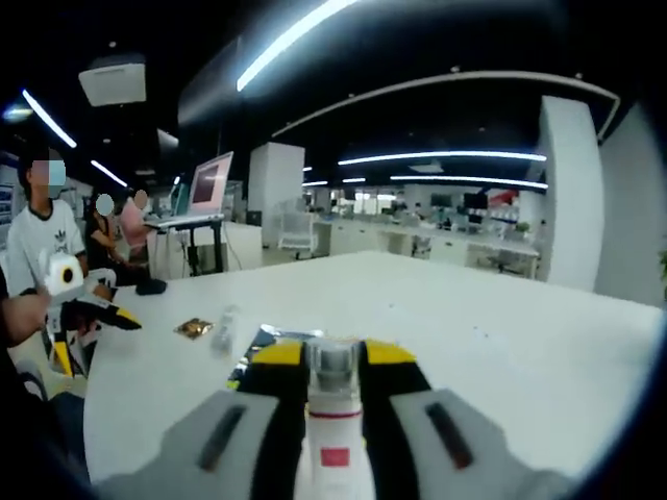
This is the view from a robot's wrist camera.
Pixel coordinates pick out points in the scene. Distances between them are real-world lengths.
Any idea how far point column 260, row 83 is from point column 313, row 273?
3.218 m
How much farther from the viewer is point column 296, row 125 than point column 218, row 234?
3.127 m
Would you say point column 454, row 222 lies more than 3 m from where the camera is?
yes
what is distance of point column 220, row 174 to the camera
0.744 m
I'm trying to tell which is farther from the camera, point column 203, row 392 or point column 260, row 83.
point column 260, row 83
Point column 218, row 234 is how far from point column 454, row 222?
5.043 m
